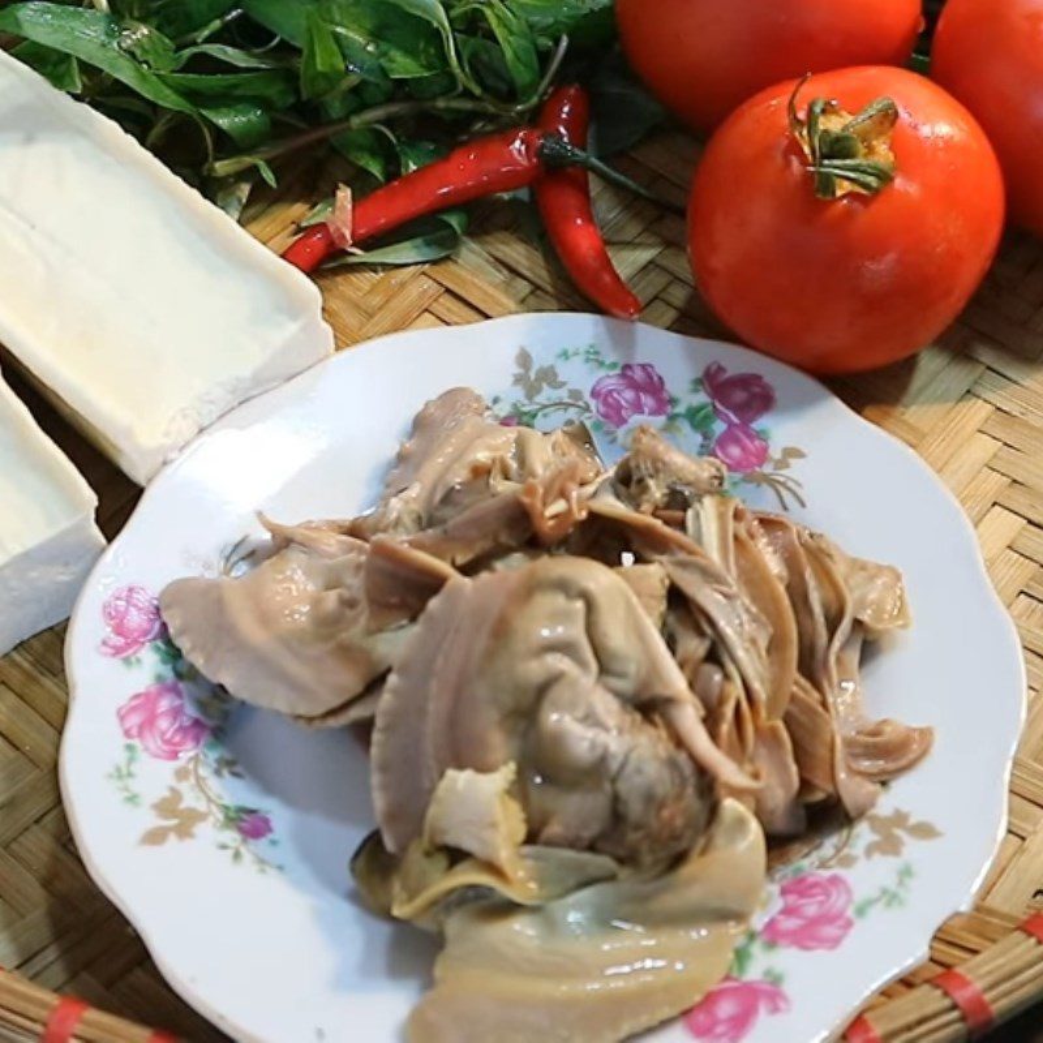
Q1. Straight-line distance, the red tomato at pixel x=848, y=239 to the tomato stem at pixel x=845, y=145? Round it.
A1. 0.02m

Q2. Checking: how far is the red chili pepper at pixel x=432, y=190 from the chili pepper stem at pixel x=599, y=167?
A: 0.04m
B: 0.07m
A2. A

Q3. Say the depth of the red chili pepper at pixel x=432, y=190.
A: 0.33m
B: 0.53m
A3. B

